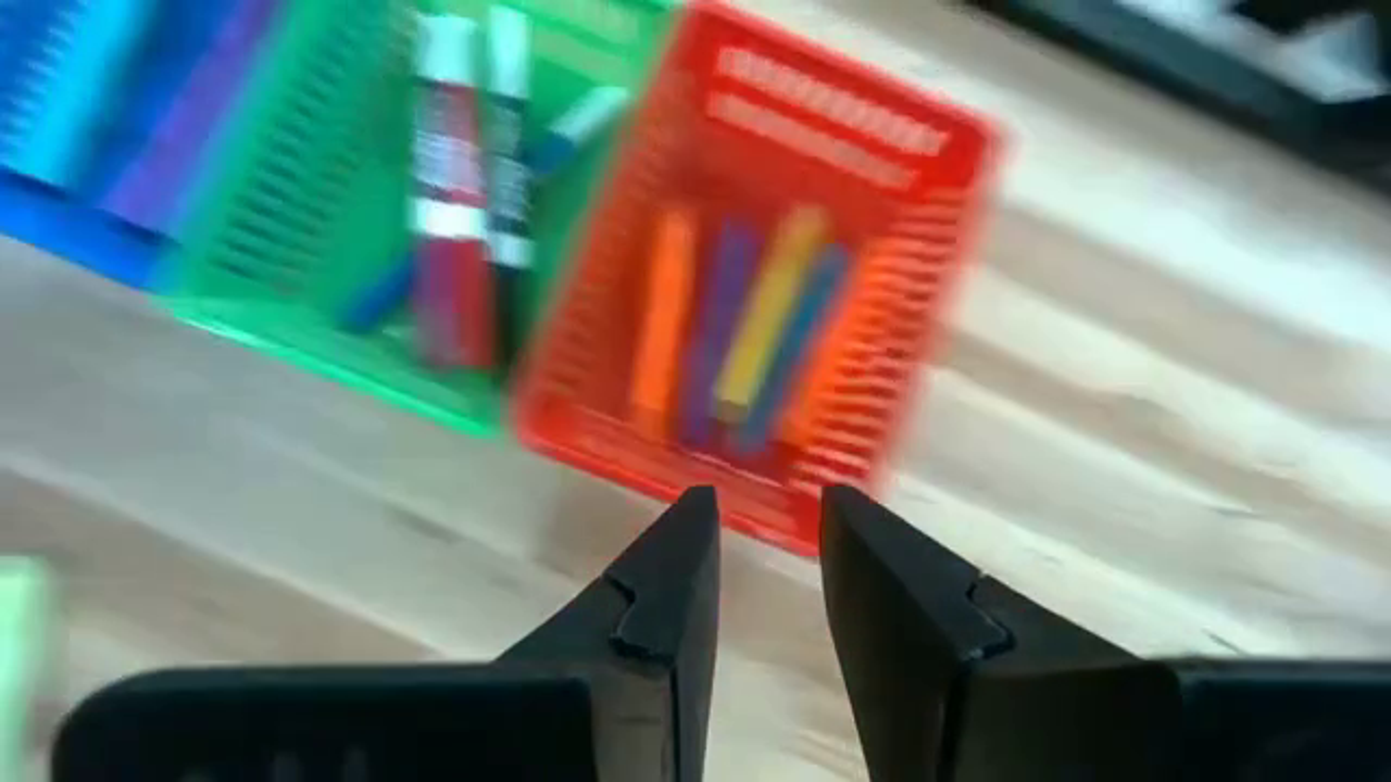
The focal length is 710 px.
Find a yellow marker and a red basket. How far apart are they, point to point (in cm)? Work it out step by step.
Yellow marker: at (798, 237), depth ~ 27.1 cm
Red basket: at (774, 129), depth ~ 26.4 cm
Offset across the image ~ 4.0 cm
Depth offset = 27.1 - 26.4 = 0.7 cm
Straight-line distance = sqrt(offset across the image**2 + depth offset**2) = sqrt(4.0**2 + 0.7**2) = 4.1 cm
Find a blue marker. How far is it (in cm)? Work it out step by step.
Pixel: (829, 272)
Opposite edges: (744, 452), (839, 247)
Size in the image = sqrt((839 - 744)**2 + (452 - 247)**2) = 226 px
Actual size ~ 8.7 cm
Distance = focal length * actual size / size in the image = 710 * 8.7 / 226 = 27.3 cm
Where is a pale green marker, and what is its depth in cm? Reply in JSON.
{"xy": [22, 572], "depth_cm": 25.2}
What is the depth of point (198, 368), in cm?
26.9
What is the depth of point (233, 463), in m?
0.268
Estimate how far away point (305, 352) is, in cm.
21.4
